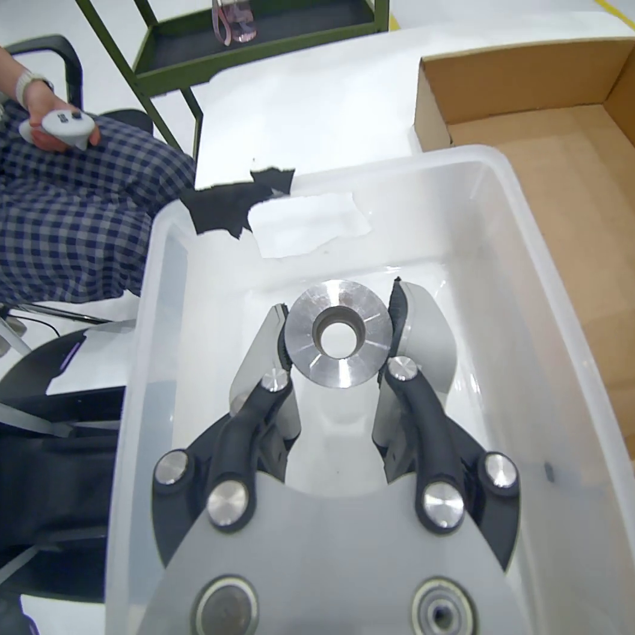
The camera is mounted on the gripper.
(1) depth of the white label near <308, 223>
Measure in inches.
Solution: 7.2 inches
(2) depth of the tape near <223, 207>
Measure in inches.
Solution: 6.5 inches
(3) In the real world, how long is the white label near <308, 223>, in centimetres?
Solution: 7.1 centimetres
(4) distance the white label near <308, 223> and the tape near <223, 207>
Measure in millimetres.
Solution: 50 millimetres
